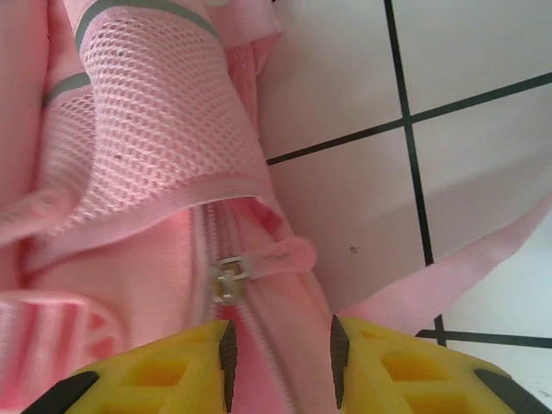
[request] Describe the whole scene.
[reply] A pink fabric item with a mesh pocket, grey trim and a zipper lies on a floor of white tiles with dark grout lines. A pink strap stretches out to the right across the tiles. Two yellow and black gripper fingers reach in from the bottom edge.
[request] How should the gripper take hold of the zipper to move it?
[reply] Grip the pull tab gently and draw it along the line of the zipper without catching the fabric.
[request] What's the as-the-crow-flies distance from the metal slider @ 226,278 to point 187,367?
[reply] 6.4 centimetres.
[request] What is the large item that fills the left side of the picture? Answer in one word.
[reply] Bag
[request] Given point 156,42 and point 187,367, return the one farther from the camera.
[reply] Point 156,42.
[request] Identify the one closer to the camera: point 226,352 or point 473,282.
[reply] Point 226,352.
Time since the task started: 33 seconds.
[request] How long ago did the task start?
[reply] 33 seconds ago
